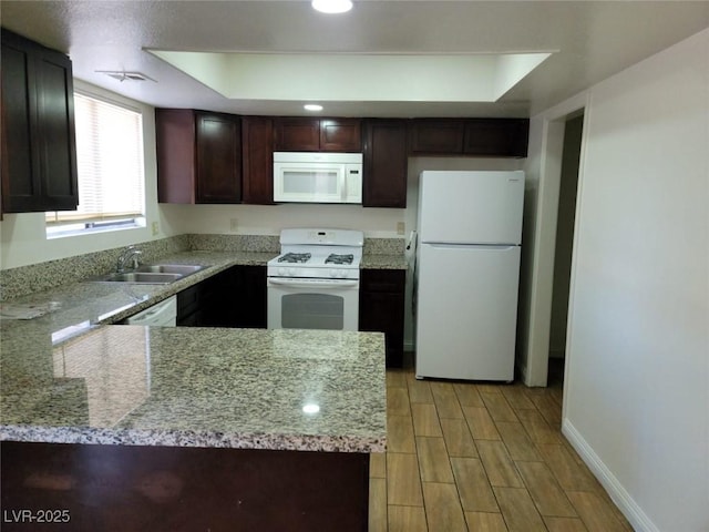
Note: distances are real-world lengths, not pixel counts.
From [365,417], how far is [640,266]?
5.34ft

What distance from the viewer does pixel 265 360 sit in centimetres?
157

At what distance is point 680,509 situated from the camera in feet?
6.07

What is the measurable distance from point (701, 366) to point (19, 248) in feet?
9.86

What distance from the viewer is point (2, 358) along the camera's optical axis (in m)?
1.54

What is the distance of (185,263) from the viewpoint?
3666mm

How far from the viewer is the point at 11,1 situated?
1.65 meters

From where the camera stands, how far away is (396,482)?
2459 mm

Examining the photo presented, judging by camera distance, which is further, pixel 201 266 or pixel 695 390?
pixel 201 266

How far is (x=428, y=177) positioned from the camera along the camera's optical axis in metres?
3.59

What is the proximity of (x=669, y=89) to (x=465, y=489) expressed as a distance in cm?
199

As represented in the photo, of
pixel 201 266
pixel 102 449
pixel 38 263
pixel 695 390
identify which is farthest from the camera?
pixel 201 266

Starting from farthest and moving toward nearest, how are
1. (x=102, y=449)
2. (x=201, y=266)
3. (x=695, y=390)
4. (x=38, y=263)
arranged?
(x=201, y=266) > (x=38, y=263) > (x=695, y=390) > (x=102, y=449)

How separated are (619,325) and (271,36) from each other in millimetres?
2038

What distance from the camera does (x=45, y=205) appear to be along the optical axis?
7.16ft

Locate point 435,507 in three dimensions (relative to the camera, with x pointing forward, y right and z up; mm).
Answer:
(2271, 376, -1114)

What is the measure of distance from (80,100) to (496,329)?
3.16 m

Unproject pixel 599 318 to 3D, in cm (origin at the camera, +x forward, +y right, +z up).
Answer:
(256, 128, -27)

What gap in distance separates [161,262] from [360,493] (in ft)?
9.64

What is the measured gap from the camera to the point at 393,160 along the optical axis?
397 cm

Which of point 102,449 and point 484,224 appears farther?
point 484,224

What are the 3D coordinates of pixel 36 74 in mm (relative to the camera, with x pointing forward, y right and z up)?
(2076, -1346, 807)

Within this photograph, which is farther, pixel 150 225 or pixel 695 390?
pixel 150 225
